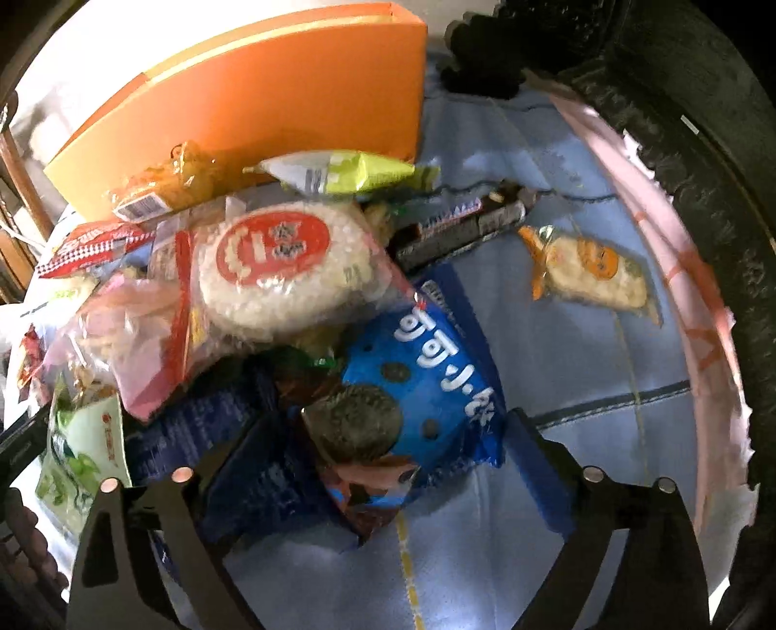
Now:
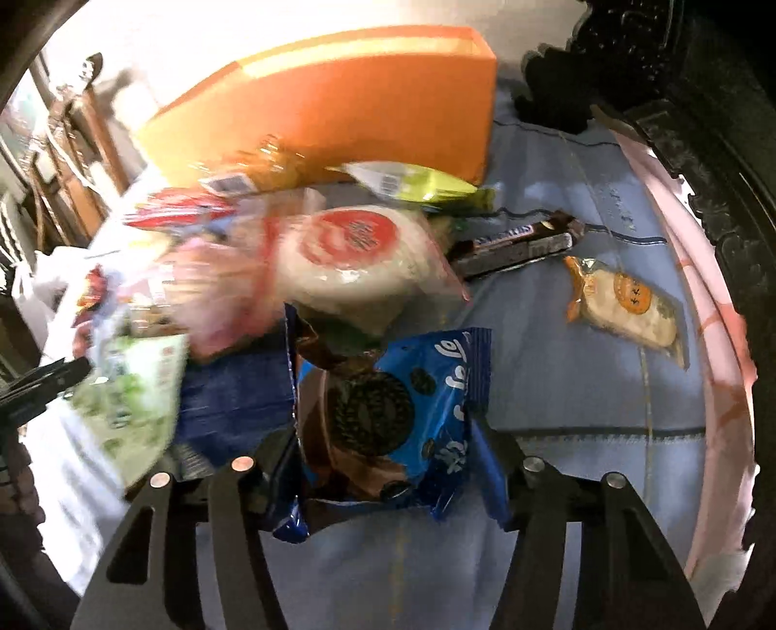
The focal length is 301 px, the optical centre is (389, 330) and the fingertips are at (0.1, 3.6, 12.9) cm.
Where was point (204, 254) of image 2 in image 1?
[124, 294]
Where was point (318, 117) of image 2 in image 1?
[228, 116]
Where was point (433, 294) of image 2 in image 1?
[378, 300]
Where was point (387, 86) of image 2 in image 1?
[302, 72]
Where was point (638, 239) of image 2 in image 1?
[590, 199]
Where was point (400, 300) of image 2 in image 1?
[341, 314]
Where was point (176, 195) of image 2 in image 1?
[91, 231]
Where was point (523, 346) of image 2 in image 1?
[492, 334]
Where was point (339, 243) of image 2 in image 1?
[260, 253]
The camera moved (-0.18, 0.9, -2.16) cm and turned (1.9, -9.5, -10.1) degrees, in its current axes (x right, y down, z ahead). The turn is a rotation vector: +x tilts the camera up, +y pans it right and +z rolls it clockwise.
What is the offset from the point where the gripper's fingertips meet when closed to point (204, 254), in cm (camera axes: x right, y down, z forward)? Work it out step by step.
In image 1: (124, 294)
Lens distortion: too large to triangulate
Estimated depth ≈ 14.8 cm
Right of the camera ≈ -10.8 cm
Down from the camera ≈ -4.5 cm
From the fingertips = (right, down, depth) - fingertips = (-10.8, -4.5, 14.8) - (0.1, 3.6, 12.9) = (-10.9, -8.1, 1.9) cm
Between the fingers? no
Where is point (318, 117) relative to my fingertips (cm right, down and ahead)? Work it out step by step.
In image 1: (228, 116)
Lens distortion: too large to triangulate
Estimated depth ≈ 17.3 cm
Right of the camera ≈ -5.1 cm
Down from the camera ≈ -15.4 cm
From the fingertips = (right, down, depth) - fingertips = (-5.1, -15.4, 17.3) - (0.1, 3.6, 12.9) = (-5.2, -19.0, 4.4) cm
Between the fingers? no
